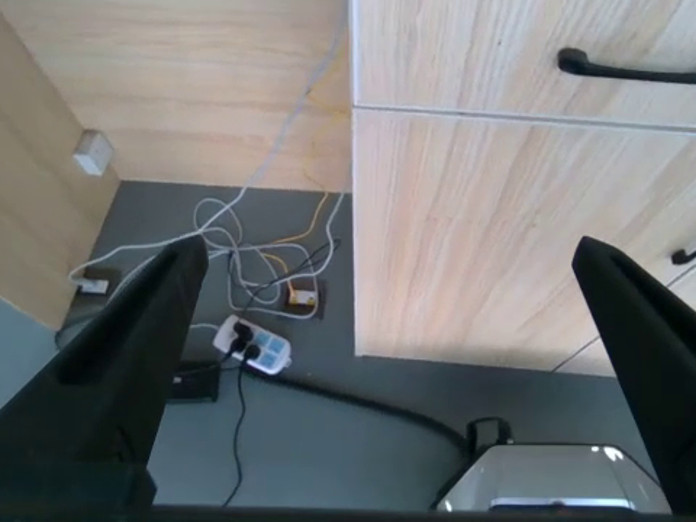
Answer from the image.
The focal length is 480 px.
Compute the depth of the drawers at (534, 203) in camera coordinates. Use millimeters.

About 526 millimeters

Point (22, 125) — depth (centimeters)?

About 95.4 centimeters

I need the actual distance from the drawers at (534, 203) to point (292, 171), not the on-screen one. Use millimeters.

About 757 millimeters

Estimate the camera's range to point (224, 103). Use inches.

About 40.1 inches

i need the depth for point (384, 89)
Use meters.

About 0.400 meters

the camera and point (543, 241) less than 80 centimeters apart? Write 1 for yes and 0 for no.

1

